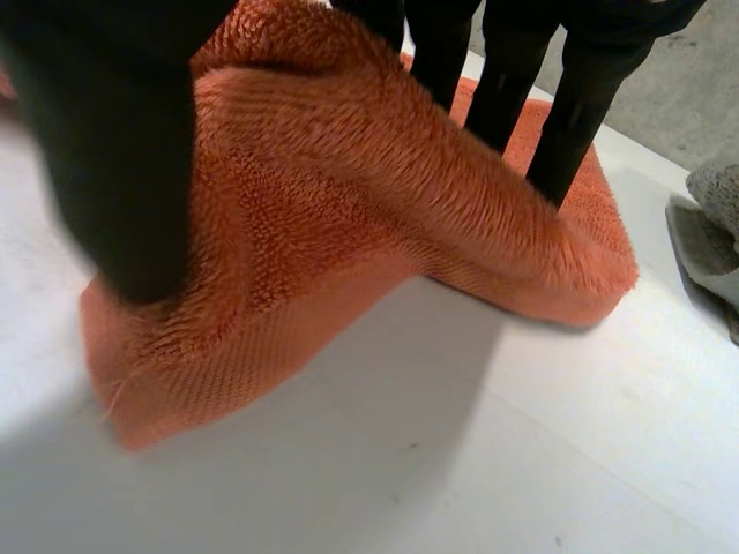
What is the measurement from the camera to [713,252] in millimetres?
279

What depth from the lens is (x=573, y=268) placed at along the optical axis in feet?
0.507

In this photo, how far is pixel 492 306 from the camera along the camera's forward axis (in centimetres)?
16.9

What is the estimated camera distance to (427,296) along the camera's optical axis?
0.161m

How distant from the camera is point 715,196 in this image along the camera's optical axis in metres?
0.280

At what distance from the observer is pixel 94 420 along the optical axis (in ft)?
0.341

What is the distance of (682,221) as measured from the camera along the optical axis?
31.8 cm

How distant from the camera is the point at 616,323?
19.5 centimetres

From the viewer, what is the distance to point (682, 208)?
0.340 m

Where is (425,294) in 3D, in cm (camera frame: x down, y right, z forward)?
(0.8, 2.1, 16.0)
